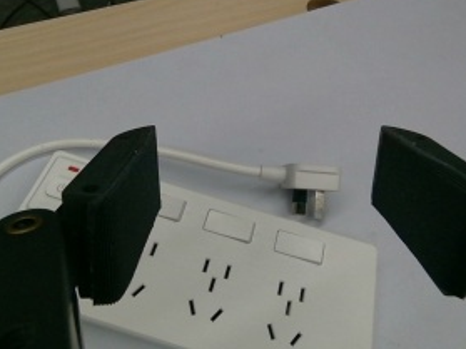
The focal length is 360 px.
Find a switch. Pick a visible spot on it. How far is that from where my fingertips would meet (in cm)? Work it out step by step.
Where the fingertips would meet: pixel (276, 155), depth: about 11.2 cm
Switch: pixel (229, 226), depth: about 21.9 cm
Forward = object depth - fingertip depth = 21.9 - 11.2 = 10.7 cm
Right of the fingertips: about -1.9 cm
Down from the fingertips: about 4.5 cm
Straight-line distance = sqrt(forward^2 + right^2 + down^2) = sqrt(10.7^2 + (-1.9)^2 + 4.5^2) = 11.8 cm
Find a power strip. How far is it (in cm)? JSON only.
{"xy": [249, 281], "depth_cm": 20.5}
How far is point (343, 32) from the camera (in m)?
0.36
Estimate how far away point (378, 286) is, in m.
0.23
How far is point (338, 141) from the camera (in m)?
0.29
